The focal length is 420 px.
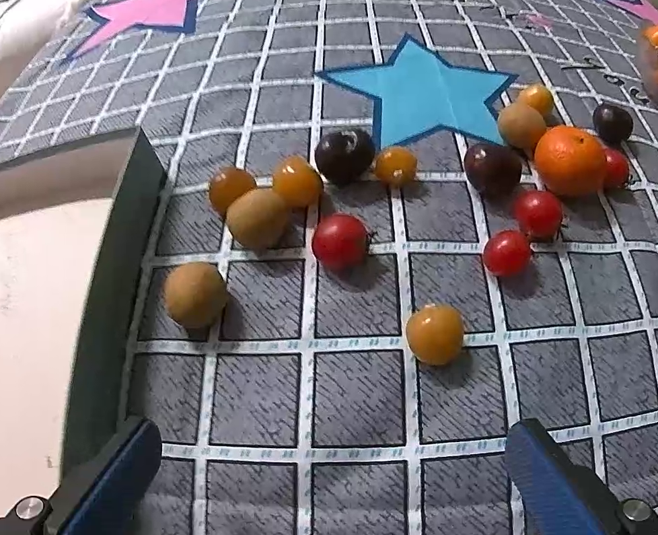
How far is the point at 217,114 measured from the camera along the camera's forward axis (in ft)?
0.776

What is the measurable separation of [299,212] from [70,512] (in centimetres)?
15.7

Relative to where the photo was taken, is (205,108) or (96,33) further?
(96,33)

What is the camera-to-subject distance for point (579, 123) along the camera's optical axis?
0.220m

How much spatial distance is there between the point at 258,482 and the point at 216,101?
0.219m

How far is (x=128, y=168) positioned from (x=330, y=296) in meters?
0.109

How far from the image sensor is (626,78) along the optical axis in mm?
253

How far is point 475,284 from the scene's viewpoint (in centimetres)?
16.9

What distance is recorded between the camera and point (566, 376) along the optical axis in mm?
146

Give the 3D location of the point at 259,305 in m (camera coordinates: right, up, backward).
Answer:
(-0.029, -0.016, -0.171)

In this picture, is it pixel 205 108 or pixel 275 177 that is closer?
pixel 275 177

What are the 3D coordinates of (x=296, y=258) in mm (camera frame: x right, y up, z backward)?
(-14, 4, -181)

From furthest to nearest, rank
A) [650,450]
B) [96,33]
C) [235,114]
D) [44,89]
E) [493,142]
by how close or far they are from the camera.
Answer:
1. [96,33]
2. [44,89]
3. [235,114]
4. [493,142]
5. [650,450]

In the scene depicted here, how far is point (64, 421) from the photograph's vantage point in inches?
4.41

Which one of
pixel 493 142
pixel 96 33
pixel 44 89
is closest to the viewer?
pixel 493 142

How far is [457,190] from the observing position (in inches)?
7.69

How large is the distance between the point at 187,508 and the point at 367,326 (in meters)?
0.101

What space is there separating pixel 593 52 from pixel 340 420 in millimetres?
356

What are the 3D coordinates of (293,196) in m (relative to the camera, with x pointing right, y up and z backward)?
(-0.016, 0.032, -0.184)

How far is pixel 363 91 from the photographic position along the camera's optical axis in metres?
0.238

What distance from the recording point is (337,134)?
185 millimetres

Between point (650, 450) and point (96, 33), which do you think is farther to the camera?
point (96, 33)

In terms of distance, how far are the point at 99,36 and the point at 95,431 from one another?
39.1cm
